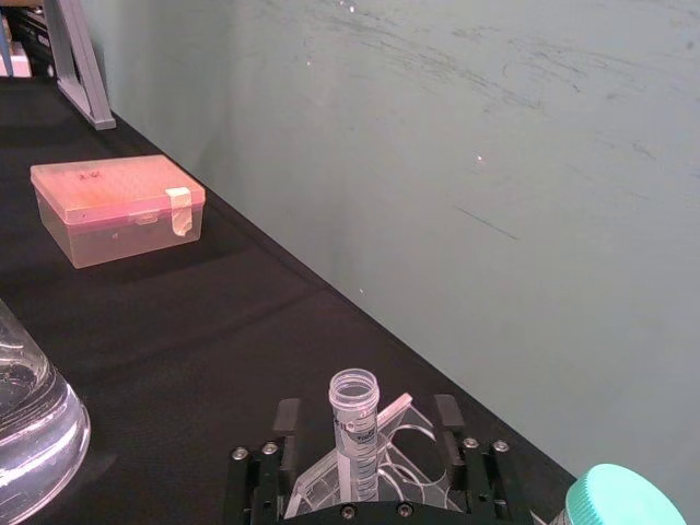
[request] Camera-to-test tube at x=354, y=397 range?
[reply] 15.5 cm
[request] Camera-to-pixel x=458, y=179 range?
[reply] 67.4 cm
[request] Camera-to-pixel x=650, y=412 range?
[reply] 58.0 cm
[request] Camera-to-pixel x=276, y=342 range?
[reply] 33.4 cm
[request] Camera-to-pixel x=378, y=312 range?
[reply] 88.0 cm
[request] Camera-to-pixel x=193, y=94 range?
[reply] 108.9 cm
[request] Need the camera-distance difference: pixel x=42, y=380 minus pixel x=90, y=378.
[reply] -7.7 cm
